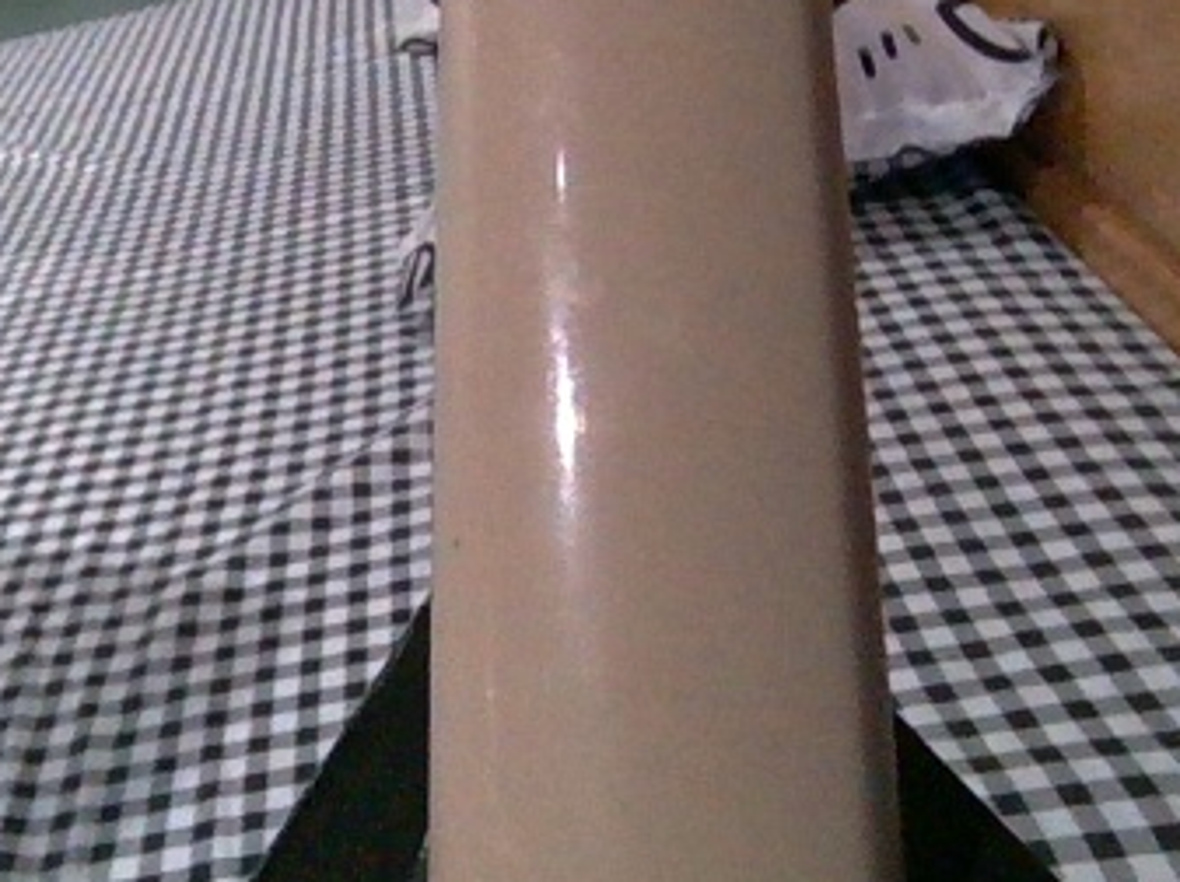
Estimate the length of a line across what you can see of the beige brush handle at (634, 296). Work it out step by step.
Actual span ≈ 2.4 cm
Opposite edges: (440, 302), (853, 291)
Apparent span = sqrt((853 - 440)^2 + (302 - 291)^2) = 413 px
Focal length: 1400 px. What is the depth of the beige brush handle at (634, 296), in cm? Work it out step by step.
Depth = focal length * actual span / apparent span = 1400 * 2.4 / 413 = 8.1 cm
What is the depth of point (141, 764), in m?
0.583
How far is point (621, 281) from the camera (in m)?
0.077
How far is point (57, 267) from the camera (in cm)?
103.1
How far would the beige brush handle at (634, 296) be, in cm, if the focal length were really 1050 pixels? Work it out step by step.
Depth = focal length * actual span / apparent span = 1050 * 2.4 / 413 = 6.1 cm
